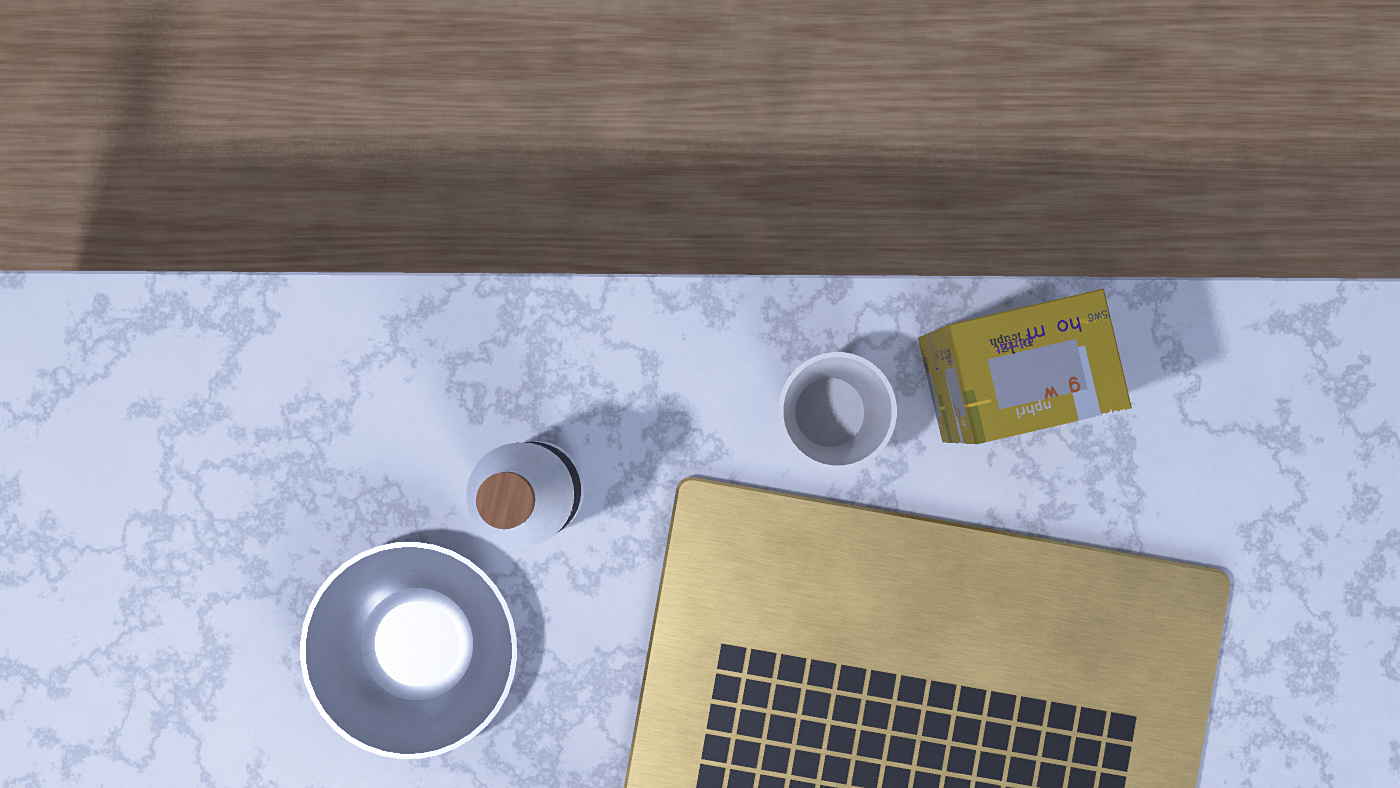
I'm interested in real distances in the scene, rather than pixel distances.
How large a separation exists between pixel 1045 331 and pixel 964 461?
19.3 cm

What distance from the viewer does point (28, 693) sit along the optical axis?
1381 millimetres

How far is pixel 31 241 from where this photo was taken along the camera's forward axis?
2218 millimetres

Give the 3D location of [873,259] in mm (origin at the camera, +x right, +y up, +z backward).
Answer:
(175, 136, -2218)

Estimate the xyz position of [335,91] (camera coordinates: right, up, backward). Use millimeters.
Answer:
(-369, 306, -2221)

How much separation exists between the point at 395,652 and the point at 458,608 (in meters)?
0.048

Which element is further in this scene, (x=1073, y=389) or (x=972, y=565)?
(x=972, y=565)

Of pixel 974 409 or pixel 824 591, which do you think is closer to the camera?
pixel 974 409

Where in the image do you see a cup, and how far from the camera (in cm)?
[837,411], 138.0 cm

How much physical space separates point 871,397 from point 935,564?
0.114 metres

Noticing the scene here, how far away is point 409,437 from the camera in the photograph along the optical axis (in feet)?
4.541

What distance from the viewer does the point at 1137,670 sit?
1370 millimetres

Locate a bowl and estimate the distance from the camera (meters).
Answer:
(408, 650), 1.378 meters

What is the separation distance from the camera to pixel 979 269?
2.218m

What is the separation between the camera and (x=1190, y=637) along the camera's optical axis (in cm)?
137.0

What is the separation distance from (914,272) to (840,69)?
219mm

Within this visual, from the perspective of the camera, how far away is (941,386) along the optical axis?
51.82 inches

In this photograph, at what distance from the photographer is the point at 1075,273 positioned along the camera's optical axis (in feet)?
7.276
